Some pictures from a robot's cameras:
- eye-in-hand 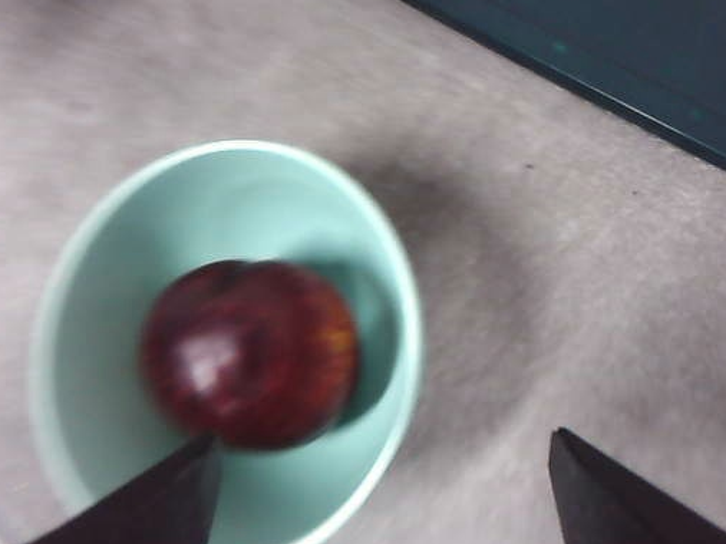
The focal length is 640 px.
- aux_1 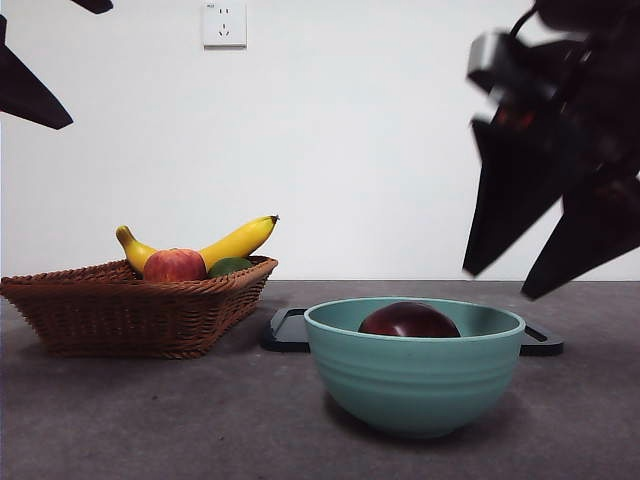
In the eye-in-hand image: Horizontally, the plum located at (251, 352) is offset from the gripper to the left.
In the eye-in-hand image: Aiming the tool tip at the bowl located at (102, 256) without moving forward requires 0.09 meters left and 0.01 meters up.
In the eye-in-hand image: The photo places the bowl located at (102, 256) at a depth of 0.19 meters.
